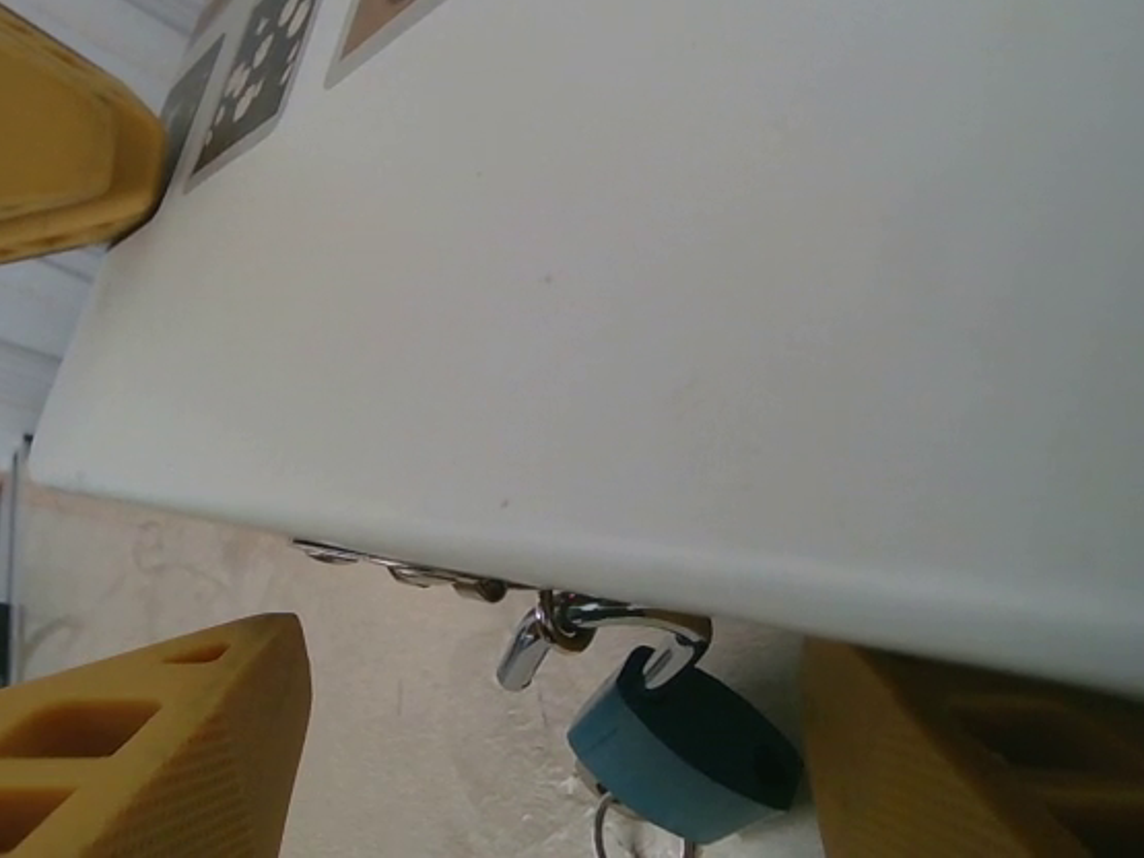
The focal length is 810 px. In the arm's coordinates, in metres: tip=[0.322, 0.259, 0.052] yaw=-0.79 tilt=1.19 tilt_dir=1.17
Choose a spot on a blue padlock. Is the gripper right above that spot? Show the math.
Blue padlock: pixel (687, 743)
Going straight down, the gripper lands at: (663, 677)
Offset right in the image ≈ 0.001 m
Offset up in the image ≈ -0.008 m
Image right, in the arm's axes = (cos(yaw), sin(yaw)) = (cos(-0.79), sin(-0.79)) = (0.704, -0.710)
Image up, in the arm's axes = (-sin(yaw), cos(yaw)) = (0.710, 0.704)
Move = offset right × image right + offset up × image up = 0.001 × (0.704, -0.710) + (-0.008) × (0.710, 0.704) = (-0.005, -0.006) m
Target = tip + move = (0.322, 0.259) + (-0.005, -0.006) = (0.317, 0.253) m
Distance to move = √((-0.005)² + (-0.006)²) = 0.008 m
Lined up (within 0.02 m)? 0.008 < 0.02, so yes
